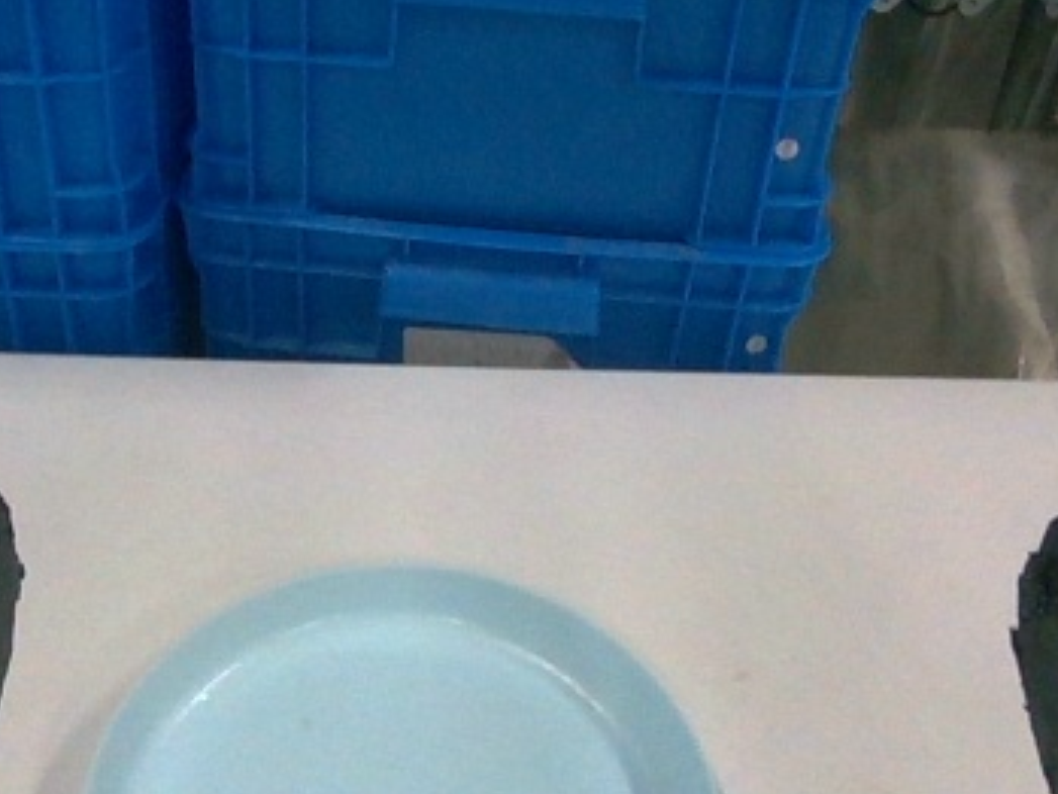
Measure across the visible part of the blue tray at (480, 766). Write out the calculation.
True size ≈ 18.9 cm
Opposite edges: (92, 766), (707, 766)
Size in the image = 707 - 92 = 615 px
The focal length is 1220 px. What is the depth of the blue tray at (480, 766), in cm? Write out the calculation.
Distance = focal length · true size / size in the image = 1220 · 18.9 / 615 = 37.5 cm
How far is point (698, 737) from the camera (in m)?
0.393
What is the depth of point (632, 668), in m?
0.404
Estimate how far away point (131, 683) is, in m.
0.404
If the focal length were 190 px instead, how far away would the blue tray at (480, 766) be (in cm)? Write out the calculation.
Distance = focal length · true size / size in the image = 190 · 18.9 / 615 = 5.8 cm
